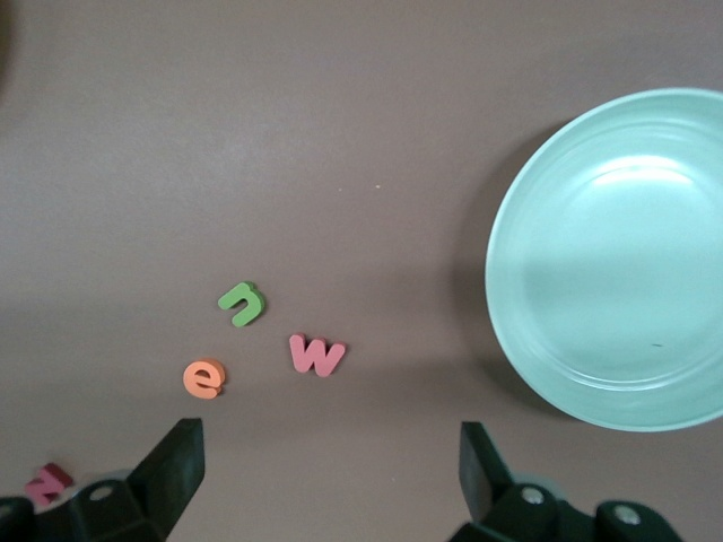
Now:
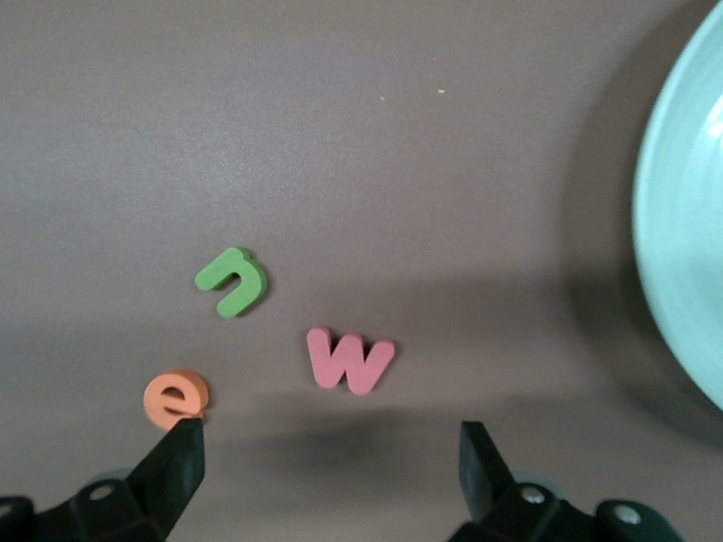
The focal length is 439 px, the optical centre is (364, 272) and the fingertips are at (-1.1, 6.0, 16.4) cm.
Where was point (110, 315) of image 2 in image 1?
[160, 322]
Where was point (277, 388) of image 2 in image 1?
[270, 372]
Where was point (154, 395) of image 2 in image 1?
[190, 375]
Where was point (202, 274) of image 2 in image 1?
[223, 299]
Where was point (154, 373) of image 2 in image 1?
[189, 360]
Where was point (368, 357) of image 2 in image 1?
[328, 353]
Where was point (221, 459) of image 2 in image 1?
[233, 416]
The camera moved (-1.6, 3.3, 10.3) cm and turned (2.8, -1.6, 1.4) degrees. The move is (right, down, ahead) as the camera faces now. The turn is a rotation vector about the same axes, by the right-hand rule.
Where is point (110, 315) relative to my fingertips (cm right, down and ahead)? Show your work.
In image 1: (160, 322)
Lens distortion: small
With the camera's turn undone = (160, 322) rotated by (-2.8, 1.6, -1.4) degrees = (175, 348)
Shift in x = 175 - 110 = 65 px
Pixels from centre = 175 - 364 = -189 px
Depth = (focal length × move right - pixels from centre × move ahead) / shift = (439 × (-1.6) - (-189) × 10.3) / 65 = (-702.4 - (-1946.7)) / 65 = 1244.3 / 65 = 19.1 cm
Right of the camera = (x - centre x) × depth / focal length = (110 - 364) × 19.1 / 439 = -11.1 cm
Down from the camera = (y - centre y) × depth / focal length = (315 - 272) × 19.1 / 439 = 1.9 cm
From the fingertips = (right, down, depth) - fingertips = (-11.1, 1.9, 19.1) - (-1.1, 6.0, 16.4) = (-10.0, -4.1, 2.7) cm
Between the fingers? no
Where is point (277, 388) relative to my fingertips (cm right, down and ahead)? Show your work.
In image 1: (270, 372)
Lens distortion: small
With the camera's turn undone = (270, 372) rotated by (-2.8, 1.6, -1.4) degrees = (284, 396)
Shift in y = 396 - 388 = 8 px, too small to triangulate
Estimated depth ≈ 19.0 cm
Right of the camera = (x - centre x) × depth / focal length = (277 - 364) × 19.0 / 439 = -3.8 cm
Down from the camera = (y - centre y) × depth / focal length = (388 - 272) × 19.0 / 439 = 5.0 cm
From the fingertips = (right, down, depth) - fingertips = (-3.8, 5.0, 19.0) - (-1.1, 6.0, 16.4) = (-2.7, -1.0, 2.6) cm
Between the fingers? no
